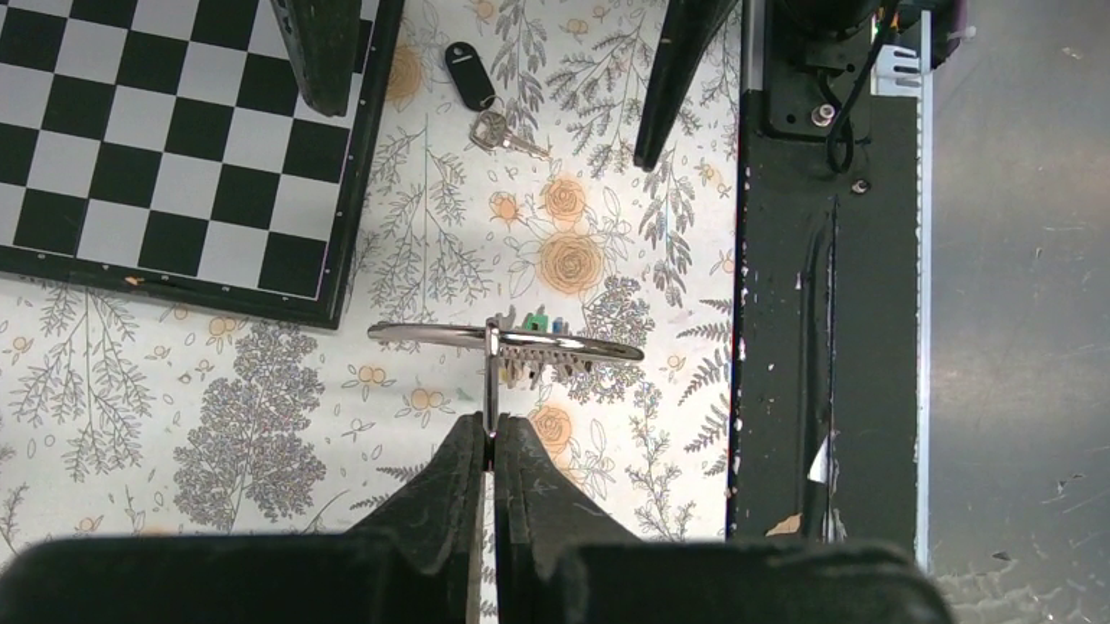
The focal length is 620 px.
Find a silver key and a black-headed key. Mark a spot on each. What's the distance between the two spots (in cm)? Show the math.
Silver key: pixel (505, 137), depth ~ 40.2 cm
Black-headed key: pixel (469, 75), depth ~ 40.0 cm
Gap across the image ~ 4.6 cm
Depth gap = 40.2 - 40.0 = 0.2 cm
Straight-line distance = sqrt(gap across the image**2 + depth gap**2) = sqrt(4.6**2 + 0.2**2) = 4.6 cm
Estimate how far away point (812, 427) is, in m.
0.396
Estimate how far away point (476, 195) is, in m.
0.397
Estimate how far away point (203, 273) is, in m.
0.362
